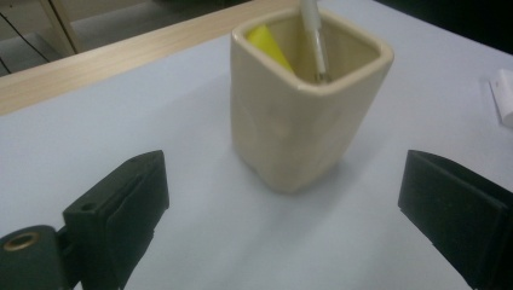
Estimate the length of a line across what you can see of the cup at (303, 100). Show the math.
Physical span: about 10.3 cm
Edges: (231, 56), (355, 132)
Span in pixels = sqrt((355 - 231)^2 + (132 - 56)^2) = 145 px
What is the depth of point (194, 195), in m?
0.205
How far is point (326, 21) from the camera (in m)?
0.183
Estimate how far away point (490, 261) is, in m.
0.062
